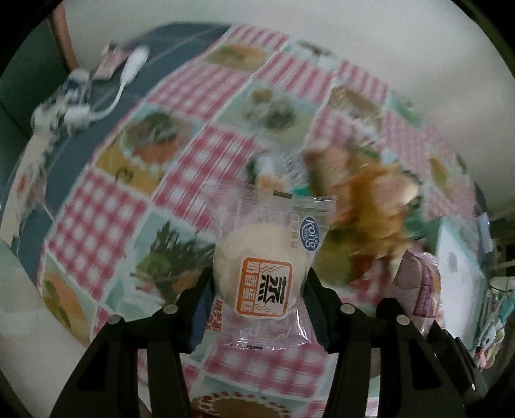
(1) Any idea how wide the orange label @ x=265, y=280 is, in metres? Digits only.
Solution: 0.026
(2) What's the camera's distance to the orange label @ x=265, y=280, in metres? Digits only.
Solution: 0.096
